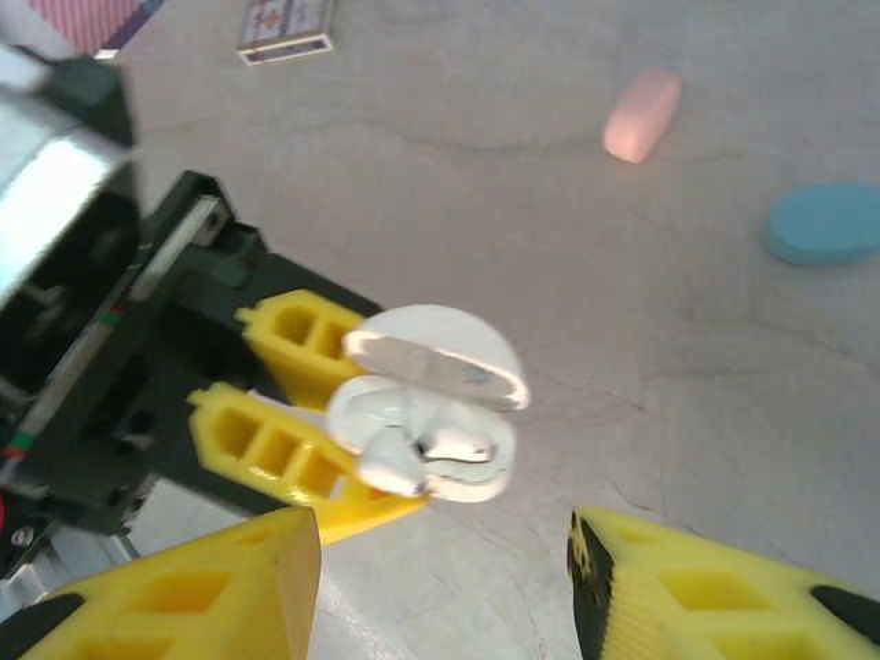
Input: How far is the pink case at <642, 113> in front of your fingers, counting only the gripper's forward direction? Answer in a sentence.
Output: Moving straight along its axis, the tool tip reaches the level of the pink case at <642, 113> after 0.283 meters.
Input: Looking at the image, does the pink case at <642, 113> sit to the right of the end effector? Answer yes or no.
Output: yes
Input: Is the lid at <435, 347> inside 0.07 meters of the manipulator's finger tips? Answer yes or no.
Output: yes
